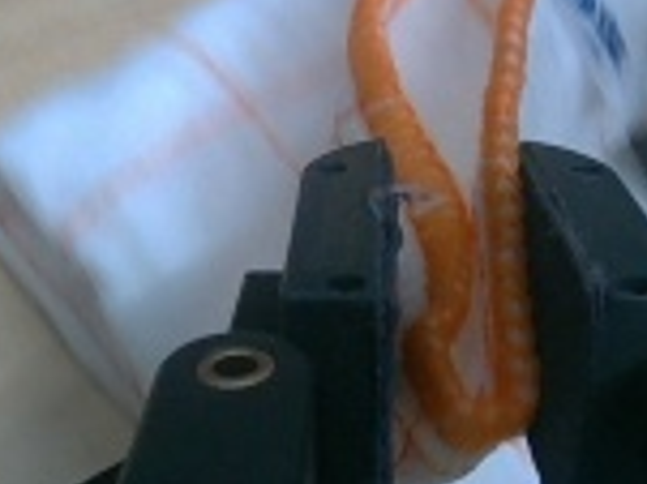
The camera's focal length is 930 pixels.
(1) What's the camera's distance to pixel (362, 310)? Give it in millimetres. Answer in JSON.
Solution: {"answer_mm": 77}
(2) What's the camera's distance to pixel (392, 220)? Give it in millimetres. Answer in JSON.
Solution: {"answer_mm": 93}
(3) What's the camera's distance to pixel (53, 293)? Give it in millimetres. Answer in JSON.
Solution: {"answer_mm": 149}
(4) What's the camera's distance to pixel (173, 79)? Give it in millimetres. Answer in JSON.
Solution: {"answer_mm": 149}
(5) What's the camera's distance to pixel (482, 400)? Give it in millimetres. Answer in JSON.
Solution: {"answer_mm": 91}
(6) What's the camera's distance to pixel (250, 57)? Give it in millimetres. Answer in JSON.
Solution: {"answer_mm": 155}
